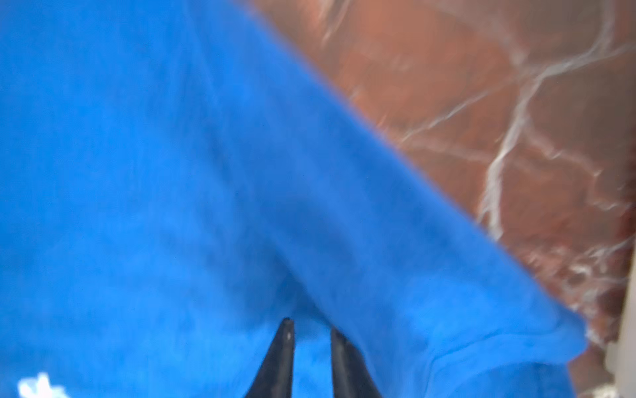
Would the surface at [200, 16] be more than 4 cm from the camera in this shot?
Yep.
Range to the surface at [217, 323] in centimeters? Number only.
10.1
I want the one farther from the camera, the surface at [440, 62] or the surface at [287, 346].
surface at [440, 62]
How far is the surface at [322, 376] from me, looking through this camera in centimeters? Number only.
11.1
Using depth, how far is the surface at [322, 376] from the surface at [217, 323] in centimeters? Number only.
5.8
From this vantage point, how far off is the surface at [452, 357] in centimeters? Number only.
11.7
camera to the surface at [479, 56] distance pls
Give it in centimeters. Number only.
10.5
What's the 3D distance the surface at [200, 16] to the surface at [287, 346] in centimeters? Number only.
11.9
